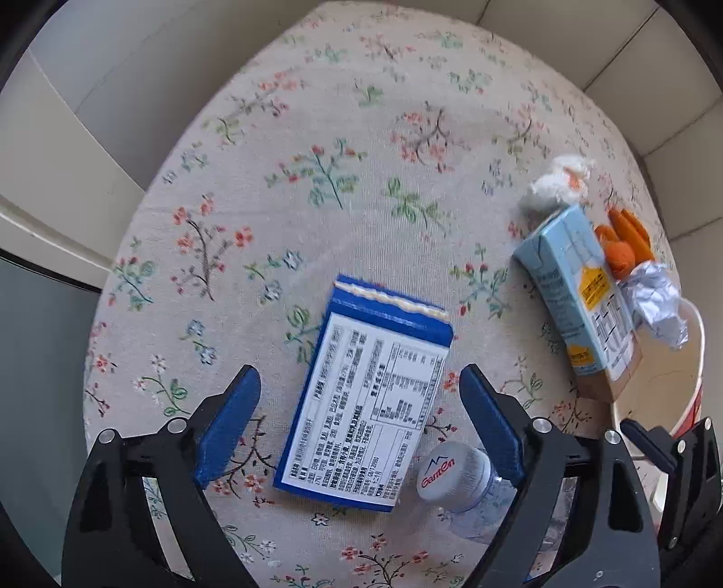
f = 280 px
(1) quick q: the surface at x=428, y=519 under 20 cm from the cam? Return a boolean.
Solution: true
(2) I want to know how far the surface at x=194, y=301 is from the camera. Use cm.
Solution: The camera sees the surface at x=194, y=301 at a depth of 12.5 cm.
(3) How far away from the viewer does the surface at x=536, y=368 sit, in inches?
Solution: The range from the camera to the surface at x=536, y=368 is 5.5 in.
